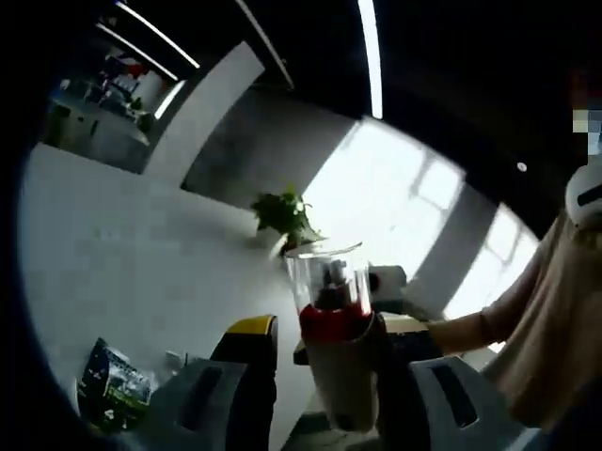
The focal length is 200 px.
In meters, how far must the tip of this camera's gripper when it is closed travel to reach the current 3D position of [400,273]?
0.147

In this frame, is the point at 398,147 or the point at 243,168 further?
the point at 243,168

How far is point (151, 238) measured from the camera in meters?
0.433

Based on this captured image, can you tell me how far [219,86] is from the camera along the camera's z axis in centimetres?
186.0

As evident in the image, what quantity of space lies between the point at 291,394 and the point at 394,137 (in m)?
2.770

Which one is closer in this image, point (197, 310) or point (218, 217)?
point (197, 310)

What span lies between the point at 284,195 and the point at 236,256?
47.2 cm

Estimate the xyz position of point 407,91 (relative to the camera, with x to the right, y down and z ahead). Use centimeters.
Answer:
(108.9, -176.0, 188.4)

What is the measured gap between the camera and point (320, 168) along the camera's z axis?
251.7 centimetres

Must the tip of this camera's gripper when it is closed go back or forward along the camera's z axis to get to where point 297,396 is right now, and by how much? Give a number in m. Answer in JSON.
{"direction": "forward", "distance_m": 0.174}

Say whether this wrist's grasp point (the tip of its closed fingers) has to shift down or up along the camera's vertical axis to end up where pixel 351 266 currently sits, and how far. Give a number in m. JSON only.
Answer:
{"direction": "up", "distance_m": 0.033}

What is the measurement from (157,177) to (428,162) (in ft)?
11.771

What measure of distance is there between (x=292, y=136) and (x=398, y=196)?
1.686m

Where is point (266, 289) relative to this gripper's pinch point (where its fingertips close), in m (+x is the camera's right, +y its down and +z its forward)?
(-0.191, 0.157, 0.545)

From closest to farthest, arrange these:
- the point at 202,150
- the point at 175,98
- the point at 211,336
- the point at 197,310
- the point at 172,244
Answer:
the point at 211,336
the point at 197,310
the point at 172,244
the point at 175,98
the point at 202,150

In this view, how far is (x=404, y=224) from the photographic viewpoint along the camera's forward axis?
2225 millimetres

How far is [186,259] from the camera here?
49.1cm

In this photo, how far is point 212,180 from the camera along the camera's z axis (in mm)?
2788

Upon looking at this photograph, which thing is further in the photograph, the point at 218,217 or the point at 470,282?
the point at 470,282

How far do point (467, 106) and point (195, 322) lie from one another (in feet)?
9.130

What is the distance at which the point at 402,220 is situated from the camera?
2.237 m

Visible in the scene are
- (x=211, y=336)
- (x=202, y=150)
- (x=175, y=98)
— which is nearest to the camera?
(x=211, y=336)

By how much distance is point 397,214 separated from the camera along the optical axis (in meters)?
2.257

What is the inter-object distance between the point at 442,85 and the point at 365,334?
2.537m

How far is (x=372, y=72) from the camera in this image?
4.755 feet

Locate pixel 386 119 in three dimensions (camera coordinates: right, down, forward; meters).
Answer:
(0.901, -1.550, 2.361)

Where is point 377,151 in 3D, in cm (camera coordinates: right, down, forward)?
(73.1, -103.1, 237.3)
